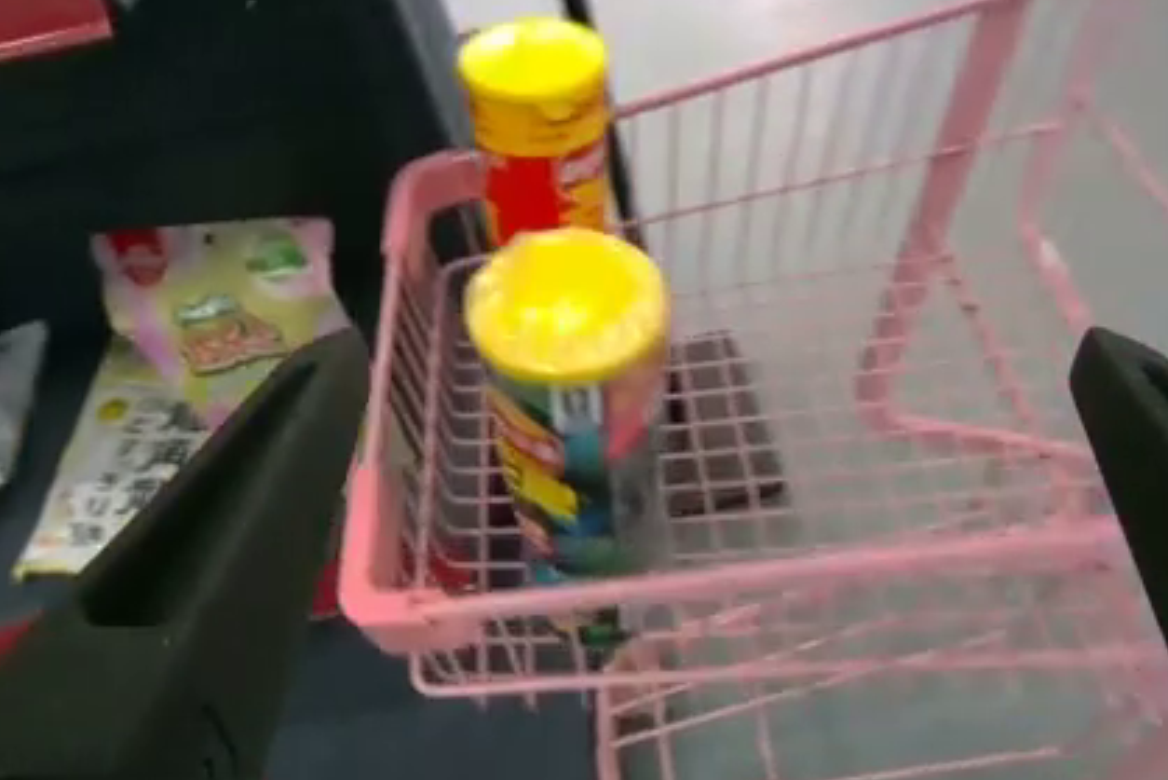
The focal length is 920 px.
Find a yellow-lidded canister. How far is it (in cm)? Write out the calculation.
Pixel: (532, 57)
Opposite edges: (477, 138), (606, 115)
Apparent size = sqrt((606 - 477)^2 + (138 - 115)^2) = 131 px
Real size ≈ 6.1 cm
Distance = focal length * real size / apparent size = 920 * 6.1 / 131 = 42.8 cm
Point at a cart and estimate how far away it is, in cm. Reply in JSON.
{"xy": [923, 241], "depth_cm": 72.5}
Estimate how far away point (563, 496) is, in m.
0.346
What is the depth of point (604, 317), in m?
0.297
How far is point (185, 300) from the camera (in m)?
0.583
